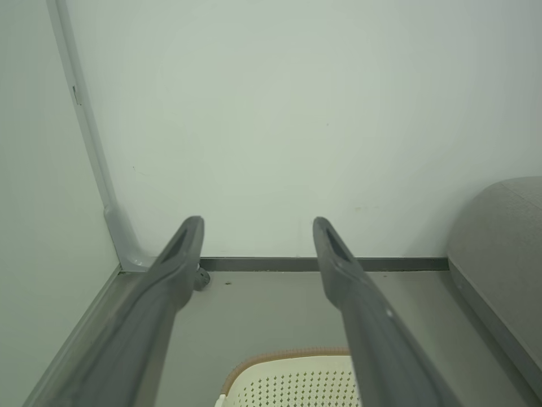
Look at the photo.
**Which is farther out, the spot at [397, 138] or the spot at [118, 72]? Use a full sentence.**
As for the spot at [397, 138] and the spot at [118, 72], the farther away is the spot at [397, 138].

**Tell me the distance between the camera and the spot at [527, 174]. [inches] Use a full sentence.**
The range from the camera to the spot at [527, 174] is 27.6 inches.

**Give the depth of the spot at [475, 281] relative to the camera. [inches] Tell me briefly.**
The spot at [475, 281] is at a depth of 24.9 inches.

